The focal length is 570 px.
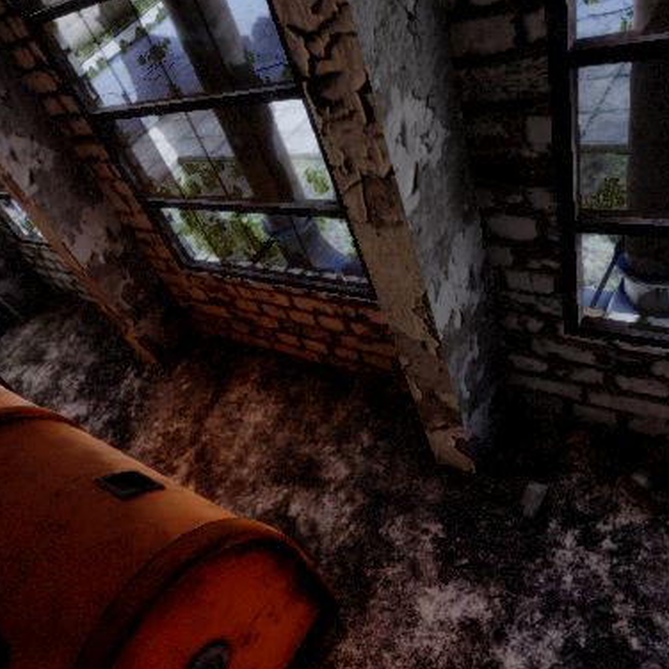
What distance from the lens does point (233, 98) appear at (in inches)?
178

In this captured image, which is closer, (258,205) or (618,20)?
(258,205)

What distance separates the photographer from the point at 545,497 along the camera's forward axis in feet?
16.5

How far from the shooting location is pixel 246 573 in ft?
12.9

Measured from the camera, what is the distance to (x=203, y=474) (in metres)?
6.49

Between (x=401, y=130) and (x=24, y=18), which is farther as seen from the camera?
(x=24, y=18)

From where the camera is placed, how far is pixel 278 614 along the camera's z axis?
14.4 feet

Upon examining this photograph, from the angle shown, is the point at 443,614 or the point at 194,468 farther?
the point at 194,468

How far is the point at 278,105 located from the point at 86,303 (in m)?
7.40

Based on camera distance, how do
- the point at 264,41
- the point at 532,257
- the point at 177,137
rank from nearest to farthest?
the point at 532,257 < the point at 177,137 < the point at 264,41

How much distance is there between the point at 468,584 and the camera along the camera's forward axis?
189 inches

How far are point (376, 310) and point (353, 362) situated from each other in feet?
3.73

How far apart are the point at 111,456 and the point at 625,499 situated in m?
4.26

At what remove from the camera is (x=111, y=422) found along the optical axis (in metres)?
7.62

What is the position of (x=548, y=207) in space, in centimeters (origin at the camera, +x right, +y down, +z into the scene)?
(131, -79, 389)

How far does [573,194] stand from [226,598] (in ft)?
11.3

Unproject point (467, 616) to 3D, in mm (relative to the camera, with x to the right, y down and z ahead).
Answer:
(1024, 2259, 4648)

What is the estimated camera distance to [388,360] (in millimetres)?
6201

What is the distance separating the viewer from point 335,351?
664 cm

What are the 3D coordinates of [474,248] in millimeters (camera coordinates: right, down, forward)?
(941, -596, 4236)

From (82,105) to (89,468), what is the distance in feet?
12.1

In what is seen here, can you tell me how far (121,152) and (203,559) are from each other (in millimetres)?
4544

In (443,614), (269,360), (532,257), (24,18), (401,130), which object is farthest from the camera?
(269,360)
